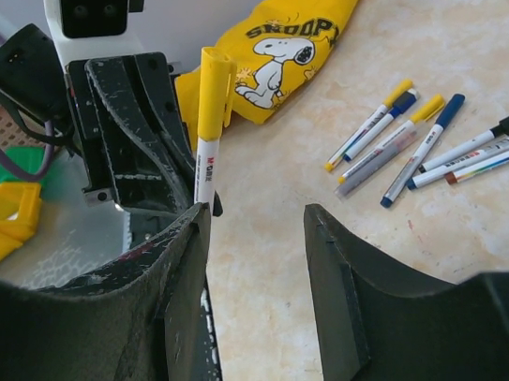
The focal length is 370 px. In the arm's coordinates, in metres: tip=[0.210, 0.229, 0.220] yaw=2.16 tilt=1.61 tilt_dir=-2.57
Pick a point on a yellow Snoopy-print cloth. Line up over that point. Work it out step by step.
Yellow Snoopy-print cloth: at (283, 43)
Going straight down, the gripper lands at: (393, 343)
Gap right in the picture ~ -0.051 m
Gap up in the picture ~ 0.394 m
Picture right, in the arm's axes = (cos(yaw), sin(yaw)) = (cos(2.16), sin(2.16)) = (-0.556, 0.831)
Picture up, in the arm's axes = (-sin(yaw), cos(yaw)) = (-0.831, -0.556)
Move = gap right * picture right + gap up * picture up = -0.051 * (-0.556, 0.831) + 0.394 * (-0.831, -0.556) = (-0.299, -0.261) m
Goal = tip + move = (0.210, 0.229) + (-0.299, -0.261) = (-0.089, -0.032) m
Length of the move = sqrt((-0.299)**2 + (-0.261)**2) = 0.397 m
Lined up to begin with (within 0.02 m)? 0.397 >= 0.02, so no
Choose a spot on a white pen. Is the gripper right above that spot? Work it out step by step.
White pen: at (456, 102)
Going straight down, the gripper lands at: (393, 343)
Gap right in the picture ~ 0.117 m
Gap up in the picture ~ 0.206 m
Picture right, in the arm's axes = (cos(yaw), sin(yaw)) = (cos(2.16), sin(2.16)) = (-0.556, 0.831)
Picture up, in the arm's axes = (-sin(yaw), cos(yaw)) = (-0.831, -0.556)
Move = gap right * picture right + gap up * picture up = 0.117 * (-0.556, 0.831) + 0.206 * (-0.831, -0.556) = (-0.236, -0.017) m
Goal = tip + move = (0.210, 0.229) + (-0.236, -0.017) = (-0.026, 0.212) m
Length of the move = sqrt((-0.236)**2 + (-0.017)**2) = 0.237 m
Lined up (within 0.02 m)? 0.237 >= 0.02, so no
